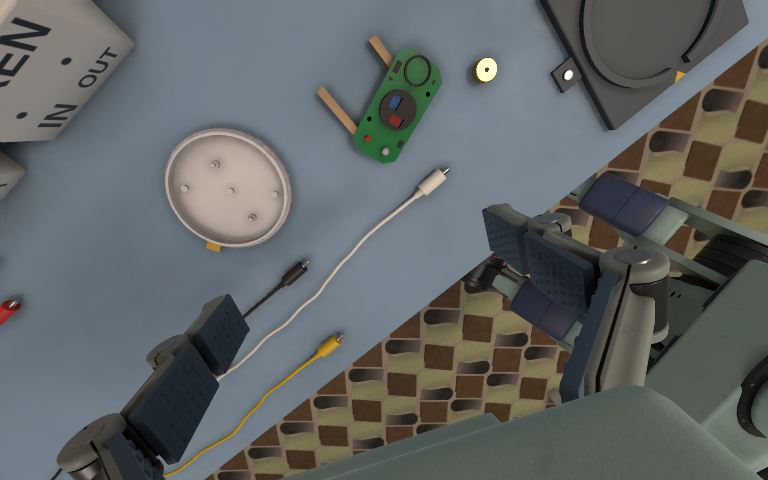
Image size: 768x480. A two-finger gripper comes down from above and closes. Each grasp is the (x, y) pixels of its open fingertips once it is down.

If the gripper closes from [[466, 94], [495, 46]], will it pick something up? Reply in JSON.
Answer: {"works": true}

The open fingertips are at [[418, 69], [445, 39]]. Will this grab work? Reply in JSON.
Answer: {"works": false, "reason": "misses"}

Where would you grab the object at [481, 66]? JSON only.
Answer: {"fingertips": [[475, 48], [486, 94]]}

